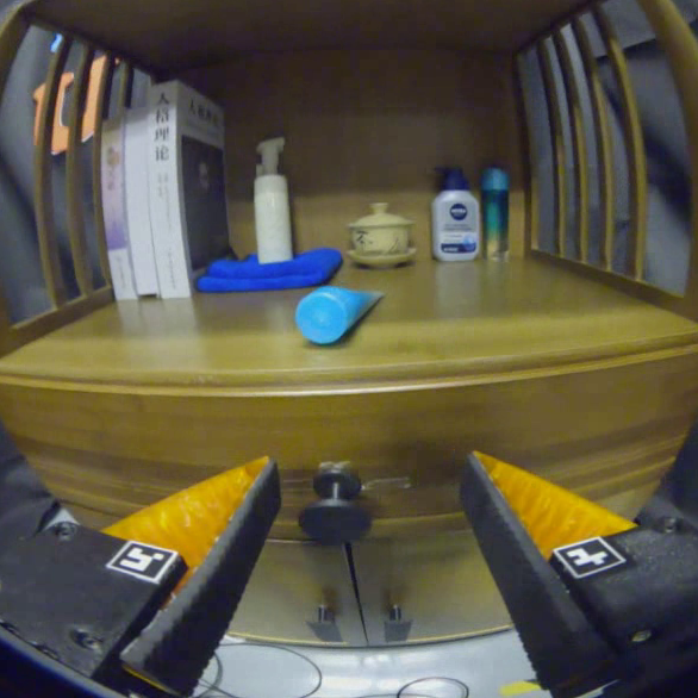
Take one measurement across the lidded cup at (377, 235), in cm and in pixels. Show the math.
Physical size ≈ 7.2 cm
Endpoints: (350, 235), (412, 235)
Apparent size = 412 - 350 = 62 px
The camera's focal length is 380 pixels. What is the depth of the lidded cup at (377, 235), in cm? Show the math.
Depth = focal length × physical size / apparent size = 380 × 7.2 / 62 = 44.1 cm
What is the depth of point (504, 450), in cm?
18.9
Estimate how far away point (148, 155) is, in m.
0.304
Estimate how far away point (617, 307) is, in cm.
25.4
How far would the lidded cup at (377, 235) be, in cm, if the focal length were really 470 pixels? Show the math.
Depth = focal length × physical size / apparent size = 470 × 7.2 / 62 = 54.6 cm
